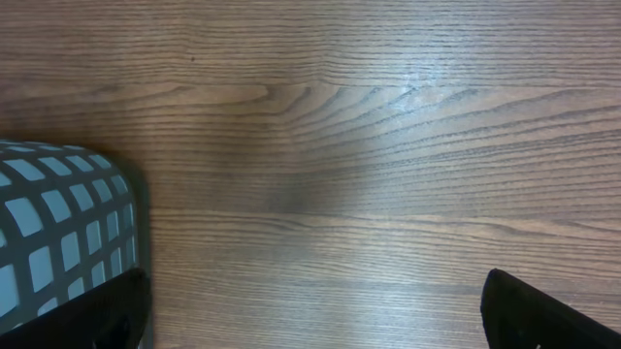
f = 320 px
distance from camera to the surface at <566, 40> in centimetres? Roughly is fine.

Approximately 26cm

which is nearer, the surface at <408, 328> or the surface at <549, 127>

The surface at <549, 127>

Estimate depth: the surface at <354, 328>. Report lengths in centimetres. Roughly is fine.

Approximately 33cm

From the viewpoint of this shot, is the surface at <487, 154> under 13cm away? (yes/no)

No

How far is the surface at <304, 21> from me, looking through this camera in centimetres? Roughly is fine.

Approximately 28cm

